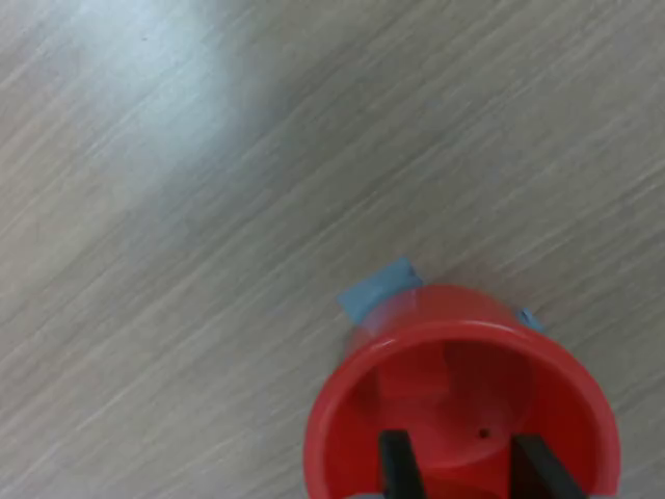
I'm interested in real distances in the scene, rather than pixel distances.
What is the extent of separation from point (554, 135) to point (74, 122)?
189mm

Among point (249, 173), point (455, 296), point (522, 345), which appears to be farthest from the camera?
point (249, 173)

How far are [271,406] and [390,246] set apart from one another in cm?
8.8

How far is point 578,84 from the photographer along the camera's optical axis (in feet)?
0.79

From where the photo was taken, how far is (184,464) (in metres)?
0.29

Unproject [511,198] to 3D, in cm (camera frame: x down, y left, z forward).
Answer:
(-2.1, -7.1, 25.1)

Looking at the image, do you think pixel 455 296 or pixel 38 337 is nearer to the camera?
pixel 455 296

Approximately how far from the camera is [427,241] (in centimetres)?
25.7

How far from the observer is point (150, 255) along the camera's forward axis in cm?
26.7

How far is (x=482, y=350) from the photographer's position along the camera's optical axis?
260mm

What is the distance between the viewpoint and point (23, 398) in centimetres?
28.5

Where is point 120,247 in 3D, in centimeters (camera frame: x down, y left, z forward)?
(-0.2, 8.8, 26.7)

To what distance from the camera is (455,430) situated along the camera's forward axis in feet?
0.88

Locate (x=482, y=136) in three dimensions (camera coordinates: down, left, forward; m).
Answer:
(-0.044, -0.059, 0.247)

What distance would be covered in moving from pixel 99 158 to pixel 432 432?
17.9 centimetres

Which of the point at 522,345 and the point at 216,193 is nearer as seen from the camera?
the point at 522,345

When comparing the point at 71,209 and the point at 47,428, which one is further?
the point at 47,428

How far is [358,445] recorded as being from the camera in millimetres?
248

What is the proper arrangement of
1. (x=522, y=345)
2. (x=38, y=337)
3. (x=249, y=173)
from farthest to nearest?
(x=38, y=337) > (x=249, y=173) > (x=522, y=345)

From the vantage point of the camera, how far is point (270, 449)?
0.28m

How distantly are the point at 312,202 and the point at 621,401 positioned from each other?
0.15 m

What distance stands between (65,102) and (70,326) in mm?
94

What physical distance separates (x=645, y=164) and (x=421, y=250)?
0.296 ft
